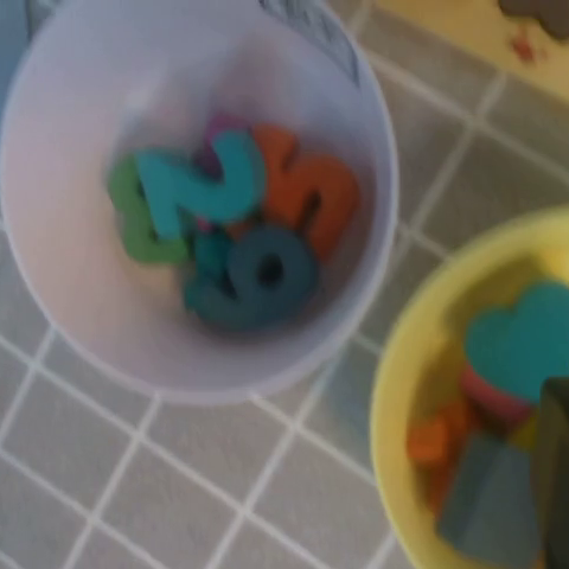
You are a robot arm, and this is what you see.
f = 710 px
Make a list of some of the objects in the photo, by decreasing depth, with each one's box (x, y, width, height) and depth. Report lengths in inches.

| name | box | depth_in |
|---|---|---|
| green number | [108, 155, 82, 109] | 9.6 |
| orange block | [252, 126, 108, 135] | 9.0 |
| dark blue number six | [185, 225, 134, 106] | 8.9 |
| orange block | [407, 414, 43, 52] | 8.3 |
| gray block | [437, 435, 104, 134] | 8.0 |

